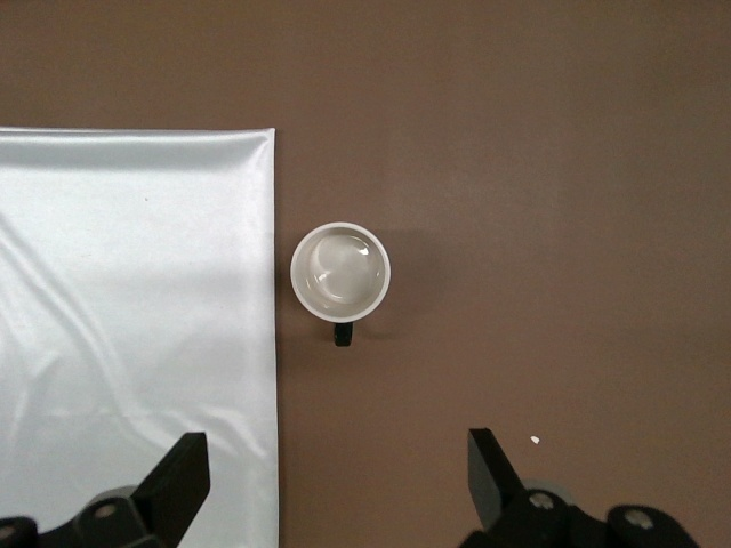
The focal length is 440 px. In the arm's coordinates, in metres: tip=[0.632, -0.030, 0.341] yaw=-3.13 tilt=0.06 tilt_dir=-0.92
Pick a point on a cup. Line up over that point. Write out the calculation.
Cup: at (340, 267)
Spot straight below the gripper: (367, 308)
Offset right in the image ~ -0.029 m
Offset up in the image ~ 0.047 m
Image right, in the arm's axes = (cos(yaw), sin(yaw)) = (cos(-3.13), sin(-3.13)) = (-1.000, -0.012)
Image up, in the arm's axes = (-sin(yaw), cos(yaw)) = (0.012, -1.000)
Move = offset right * image right + offset up * image up = -0.029 * (-1.000, -0.012) + 0.047 * (0.012, -1.000) = (0.030, -0.047) m
New position = tip + move = (0.632, -0.030) + (0.030, -0.047) = (0.662, -0.077) m
Distance to move = sqrt(0.030**2 + (-0.047)**2) = 0.056 m
Lined up already (within 0.02 m)? 0.056 >= 0.02, so no
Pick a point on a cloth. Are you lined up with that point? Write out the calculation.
Cloth: at (138, 233)
Spot straight below the gripper: (367, 308)
Offset right in the image ~ -0.260 m
Offset up in the image ~ 0.091 m
Image right, in the arm's axes = (cos(yaw), sin(yaw)) = (cos(-3.13), sin(-3.13)) = (-1.000, -0.012)
Image up, in the arm's axes = (-sin(yaw), cos(yaw)) = (0.012, -1.000)
Move = offset right * image right + offset up * image up = -0.260 * (-1.000, -0.012) + 0.091 * (0.012, -1.000) = (0.261, -0.088) m
New position = tip + move = (0.632, -0.030) + (0.261, -0.088) = (0.893, -0.118) m
Distance to move = sqrt(0.261**2 + (-0.088)**2) = 0.275 m
Lined up (within 0.02 m)? 0.275 >= 0.02, so no
